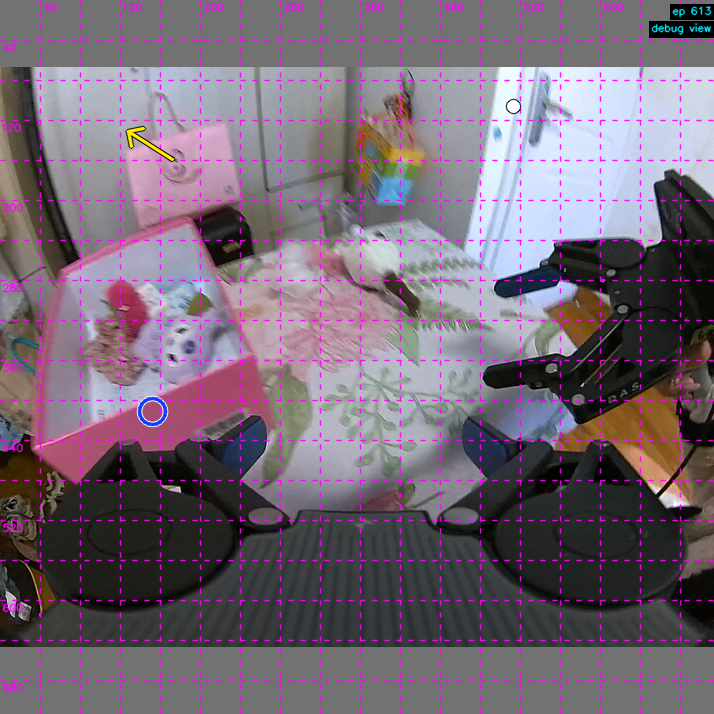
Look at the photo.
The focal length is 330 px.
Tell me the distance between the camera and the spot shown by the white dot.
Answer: ~610 mm
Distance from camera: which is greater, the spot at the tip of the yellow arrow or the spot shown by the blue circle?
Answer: The spot at the tip of the yellow arrow
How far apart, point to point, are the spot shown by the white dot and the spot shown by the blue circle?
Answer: ~927 mm
